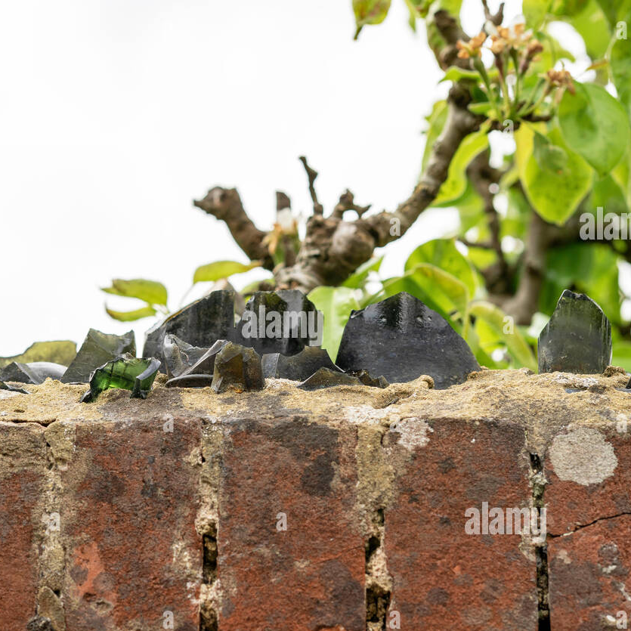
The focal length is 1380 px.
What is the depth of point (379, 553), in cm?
54.4
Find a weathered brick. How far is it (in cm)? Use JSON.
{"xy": [456, 559], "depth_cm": 54.1}
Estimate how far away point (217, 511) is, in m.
0.546
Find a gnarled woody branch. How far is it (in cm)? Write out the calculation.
Location: (338, 233)
Edges: (252, 258), (479, 123)
Apparent span = √((479 − 252)² + (258 − 123)²) = 264 px
Physical span ≈ 16.4 cm
Depth = focal length × physical span / apparent span = 1380 × 16.4 / 264 = 85.7 cm
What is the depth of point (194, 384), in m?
0.593
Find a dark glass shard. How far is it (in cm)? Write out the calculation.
Location: (404, 343)
Edges: (344, 330), (476, 360)
Apparent span = √((476 − 344)² + (360 − 330)²) = 135 px
Physical span ≈ 6.2 cm
Depth = focal length × physical span / apparent span = 1380 × 6.2 / 135 = 63.4 cm
